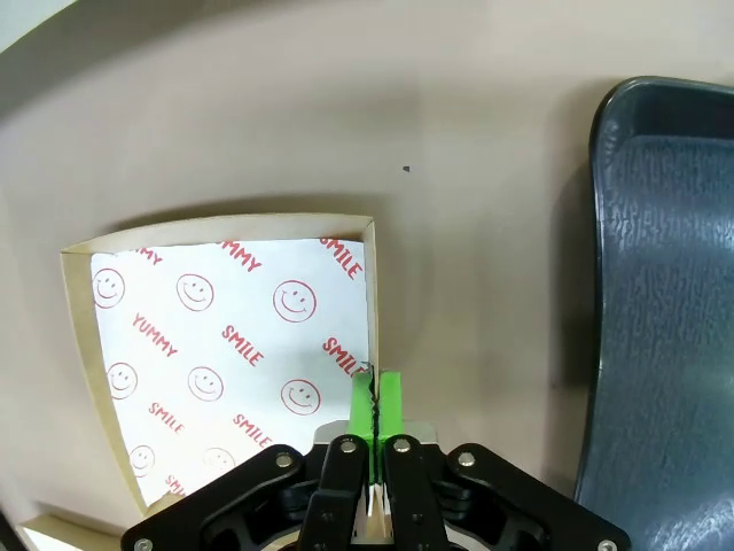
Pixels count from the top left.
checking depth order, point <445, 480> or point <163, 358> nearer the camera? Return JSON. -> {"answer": "point <445, 480>"}
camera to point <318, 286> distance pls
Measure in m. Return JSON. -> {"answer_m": 0.164}
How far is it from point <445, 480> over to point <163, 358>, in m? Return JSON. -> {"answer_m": 0.146}
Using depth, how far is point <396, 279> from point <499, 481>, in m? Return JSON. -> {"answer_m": 0.091}
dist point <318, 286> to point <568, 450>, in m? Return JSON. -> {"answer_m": 0.141}
